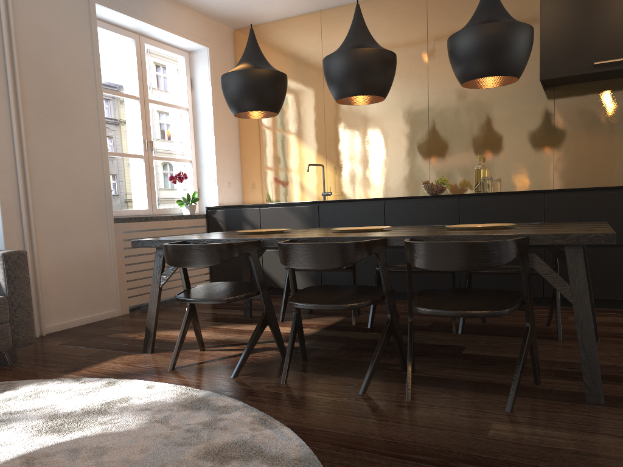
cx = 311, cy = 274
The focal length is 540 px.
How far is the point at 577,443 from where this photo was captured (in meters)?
1.80

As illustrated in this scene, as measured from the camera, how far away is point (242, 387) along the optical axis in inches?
99.0

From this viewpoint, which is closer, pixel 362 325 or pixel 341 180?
pixel 362 325

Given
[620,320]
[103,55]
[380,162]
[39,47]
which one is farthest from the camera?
[103,55]

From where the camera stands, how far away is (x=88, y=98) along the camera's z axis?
418cm

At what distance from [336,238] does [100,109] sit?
2717mm

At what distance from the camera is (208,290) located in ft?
9.63

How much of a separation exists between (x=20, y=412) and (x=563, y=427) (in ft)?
7.10

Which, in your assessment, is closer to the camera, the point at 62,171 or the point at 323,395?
the point at 323,395

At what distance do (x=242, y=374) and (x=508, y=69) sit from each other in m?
1.97

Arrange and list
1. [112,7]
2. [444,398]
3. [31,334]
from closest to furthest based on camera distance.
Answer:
1. [444,398]
2. [31,334]
3. [112,7]

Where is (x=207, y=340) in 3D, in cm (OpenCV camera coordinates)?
(-68, 43, 349)

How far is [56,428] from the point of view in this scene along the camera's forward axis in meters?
2.08

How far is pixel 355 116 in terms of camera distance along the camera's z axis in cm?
535

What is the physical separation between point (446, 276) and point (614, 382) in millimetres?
2118

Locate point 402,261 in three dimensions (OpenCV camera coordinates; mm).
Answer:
(775, -104, 4586)

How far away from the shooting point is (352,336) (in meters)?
3.42

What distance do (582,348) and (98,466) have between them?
1.86m

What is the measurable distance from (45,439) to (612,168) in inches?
176

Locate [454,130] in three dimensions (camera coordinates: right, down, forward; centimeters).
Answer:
(131, -132, 494)

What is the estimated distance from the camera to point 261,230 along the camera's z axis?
356cm

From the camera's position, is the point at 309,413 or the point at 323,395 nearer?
the point at 309,413

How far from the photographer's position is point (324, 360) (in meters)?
2.91
